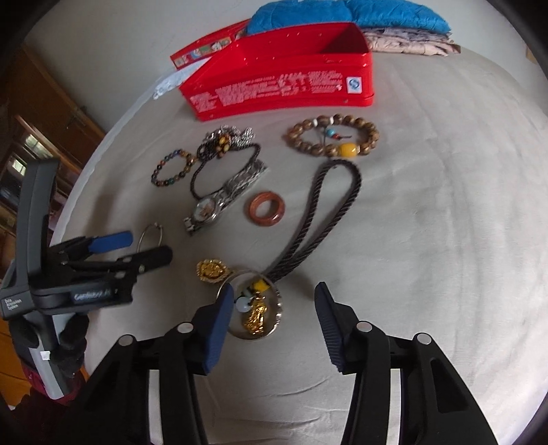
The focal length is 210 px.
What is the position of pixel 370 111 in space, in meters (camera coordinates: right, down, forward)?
(0.105, -0.133, 0.185)

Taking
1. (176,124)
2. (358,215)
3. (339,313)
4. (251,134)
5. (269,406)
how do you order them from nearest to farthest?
1. (339,313)
2. (269,406)
3. (358,215)
4. (251,134)
5. (176,124)

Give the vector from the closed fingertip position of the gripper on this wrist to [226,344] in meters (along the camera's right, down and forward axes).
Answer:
(-0.035, 0.043, 0.003)

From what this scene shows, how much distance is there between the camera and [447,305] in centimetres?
9.8

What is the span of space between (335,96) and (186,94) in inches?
7.59

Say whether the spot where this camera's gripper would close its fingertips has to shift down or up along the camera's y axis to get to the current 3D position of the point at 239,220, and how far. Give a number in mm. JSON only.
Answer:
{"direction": "up", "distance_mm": 47}

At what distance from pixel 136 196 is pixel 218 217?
0.522 feet

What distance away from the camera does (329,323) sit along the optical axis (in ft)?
0.285

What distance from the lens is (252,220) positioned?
6.40 inches

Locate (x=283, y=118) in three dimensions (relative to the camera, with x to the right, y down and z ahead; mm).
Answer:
(11, -131, 216)

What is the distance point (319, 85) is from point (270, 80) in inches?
2.13

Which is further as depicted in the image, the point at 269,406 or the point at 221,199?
the point at 221,199

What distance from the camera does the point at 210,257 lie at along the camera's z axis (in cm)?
16.6

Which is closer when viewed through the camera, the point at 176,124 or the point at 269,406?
the point at 269,406

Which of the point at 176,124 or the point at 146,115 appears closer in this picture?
the point at 176,124

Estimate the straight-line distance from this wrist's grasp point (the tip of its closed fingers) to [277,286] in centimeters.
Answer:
1.1

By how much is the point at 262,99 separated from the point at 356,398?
10.88 inches

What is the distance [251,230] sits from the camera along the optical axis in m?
0.165

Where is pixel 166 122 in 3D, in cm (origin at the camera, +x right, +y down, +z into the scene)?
(-20.8, -21.4, 32.6)

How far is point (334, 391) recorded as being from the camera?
10.0cm

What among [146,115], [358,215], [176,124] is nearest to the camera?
[358,215]

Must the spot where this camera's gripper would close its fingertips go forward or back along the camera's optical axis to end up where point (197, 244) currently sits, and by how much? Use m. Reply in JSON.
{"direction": "forward", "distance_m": 0.047}

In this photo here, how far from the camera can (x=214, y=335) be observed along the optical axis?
0.077 metres

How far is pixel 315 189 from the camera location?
16.1 centimetres

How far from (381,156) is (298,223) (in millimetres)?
96

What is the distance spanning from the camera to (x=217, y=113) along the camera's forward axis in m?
0.251

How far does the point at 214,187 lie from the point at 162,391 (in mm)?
183
